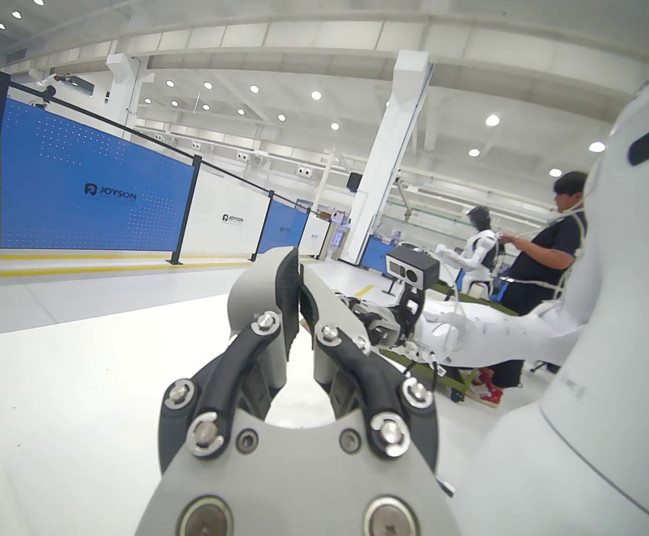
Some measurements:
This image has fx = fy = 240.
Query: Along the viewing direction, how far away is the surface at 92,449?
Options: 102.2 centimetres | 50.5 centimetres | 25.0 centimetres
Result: 25.0 centimetres
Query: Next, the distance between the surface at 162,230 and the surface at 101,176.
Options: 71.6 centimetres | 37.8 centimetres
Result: 71.6 centimetres
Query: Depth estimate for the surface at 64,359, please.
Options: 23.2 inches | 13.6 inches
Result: 13.6 inches
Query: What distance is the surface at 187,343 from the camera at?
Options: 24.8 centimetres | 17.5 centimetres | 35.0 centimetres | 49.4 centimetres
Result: 49.4 centimetres
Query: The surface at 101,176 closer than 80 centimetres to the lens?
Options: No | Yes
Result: No
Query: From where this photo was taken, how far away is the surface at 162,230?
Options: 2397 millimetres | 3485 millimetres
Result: 2397 millimetres
